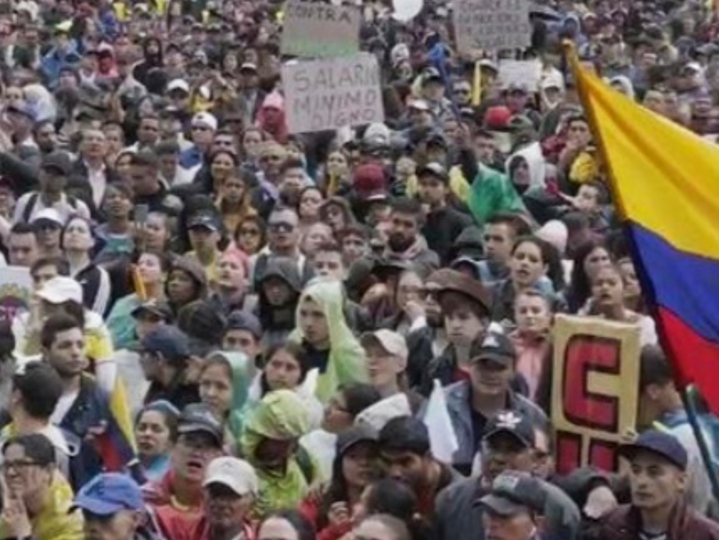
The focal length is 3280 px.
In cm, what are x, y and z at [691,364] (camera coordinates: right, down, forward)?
(76, 22, 750)

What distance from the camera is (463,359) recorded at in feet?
35.8

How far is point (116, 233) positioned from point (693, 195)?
7.40 meters

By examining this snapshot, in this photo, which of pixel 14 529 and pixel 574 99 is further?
pixel 574 99

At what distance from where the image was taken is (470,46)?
72.7ft

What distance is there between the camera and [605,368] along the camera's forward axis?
956cm

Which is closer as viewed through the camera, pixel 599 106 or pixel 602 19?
pixel 599 106

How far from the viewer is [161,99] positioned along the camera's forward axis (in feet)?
67.6

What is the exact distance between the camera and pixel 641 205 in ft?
25.1

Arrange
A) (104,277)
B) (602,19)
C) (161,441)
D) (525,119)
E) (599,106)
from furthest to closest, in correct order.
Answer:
(602,19), (525,119), (104,277), (161,441), (599,106)

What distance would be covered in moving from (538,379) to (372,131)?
7417 mm

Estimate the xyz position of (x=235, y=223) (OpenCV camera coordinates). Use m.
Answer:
(-0.57, -0.21, 14.94)

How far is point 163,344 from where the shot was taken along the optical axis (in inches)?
433

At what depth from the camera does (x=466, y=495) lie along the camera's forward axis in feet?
28.1

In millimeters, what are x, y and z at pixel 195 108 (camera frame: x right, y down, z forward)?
(-1011, -996, 20146)

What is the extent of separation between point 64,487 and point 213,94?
41.0ft

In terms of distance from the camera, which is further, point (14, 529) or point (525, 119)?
point (525, 119)

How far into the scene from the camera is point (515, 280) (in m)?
12.1

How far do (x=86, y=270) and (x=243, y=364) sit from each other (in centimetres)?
284

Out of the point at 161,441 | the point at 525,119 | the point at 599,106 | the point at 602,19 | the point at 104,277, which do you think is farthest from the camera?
the point at 602,19

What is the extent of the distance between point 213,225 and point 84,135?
3.51m

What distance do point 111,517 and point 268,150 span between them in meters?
9.18

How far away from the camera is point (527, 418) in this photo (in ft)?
30.6
